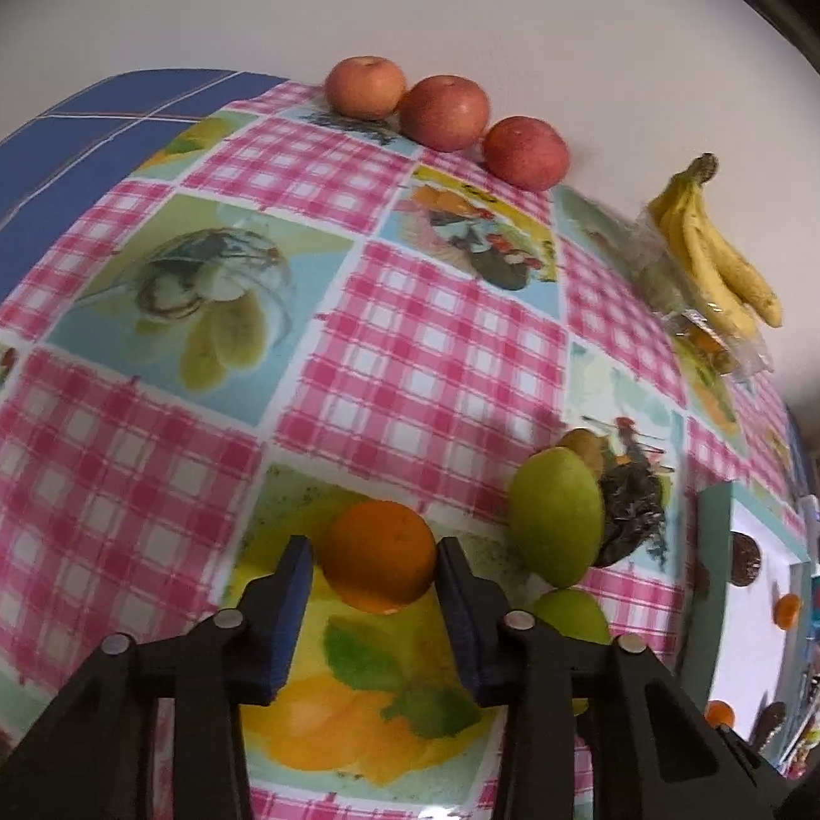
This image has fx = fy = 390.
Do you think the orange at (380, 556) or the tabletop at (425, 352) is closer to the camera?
The orange.
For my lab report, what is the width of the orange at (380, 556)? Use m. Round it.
Roughly 0.03 m.
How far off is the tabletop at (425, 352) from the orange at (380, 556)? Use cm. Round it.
Roughly 9 cm.
